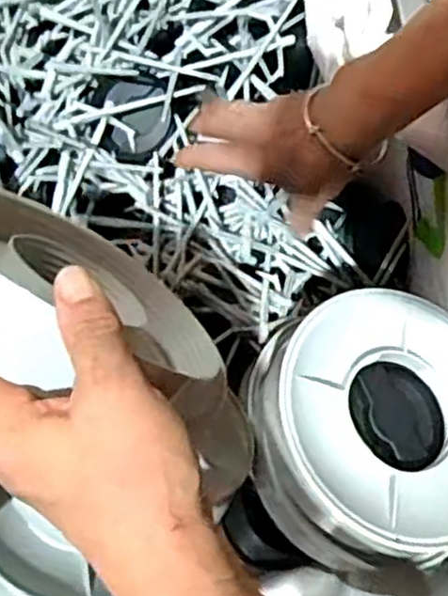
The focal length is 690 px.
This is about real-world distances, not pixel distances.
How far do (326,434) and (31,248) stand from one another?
194 mm

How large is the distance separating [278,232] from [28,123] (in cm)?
24.1

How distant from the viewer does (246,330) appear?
1.809ft

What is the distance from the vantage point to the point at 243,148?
0.466 meters

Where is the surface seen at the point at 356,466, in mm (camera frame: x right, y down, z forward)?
(76, 96, 396)

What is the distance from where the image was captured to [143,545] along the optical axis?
23.1 cm

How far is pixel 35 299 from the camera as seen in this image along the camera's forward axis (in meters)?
0.270

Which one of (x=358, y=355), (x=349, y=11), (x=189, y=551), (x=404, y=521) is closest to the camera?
(x=189, y=551)

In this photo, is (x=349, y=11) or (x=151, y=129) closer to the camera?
(x=349, y=11)

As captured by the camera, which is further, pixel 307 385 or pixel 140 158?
pixel 140 158

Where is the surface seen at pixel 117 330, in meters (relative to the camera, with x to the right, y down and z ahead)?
(-0.040, 0.012, 0.259)

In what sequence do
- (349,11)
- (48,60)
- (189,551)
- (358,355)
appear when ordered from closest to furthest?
(189,551)
(358,355)
(349,11)
(48,60)

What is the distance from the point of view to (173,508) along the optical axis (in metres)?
0.235

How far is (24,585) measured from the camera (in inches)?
16.33

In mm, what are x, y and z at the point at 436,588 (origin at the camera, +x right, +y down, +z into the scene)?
(137, 187, 452)

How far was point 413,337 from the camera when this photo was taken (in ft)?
1.459

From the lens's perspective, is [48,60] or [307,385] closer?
[307,385]

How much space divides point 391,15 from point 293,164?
0.564 feet

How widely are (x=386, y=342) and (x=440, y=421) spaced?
0.193 feet

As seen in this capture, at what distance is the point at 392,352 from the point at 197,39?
1.098ft

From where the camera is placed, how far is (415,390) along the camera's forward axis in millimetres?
439

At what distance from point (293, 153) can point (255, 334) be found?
16.8cm

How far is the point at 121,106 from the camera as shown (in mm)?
581
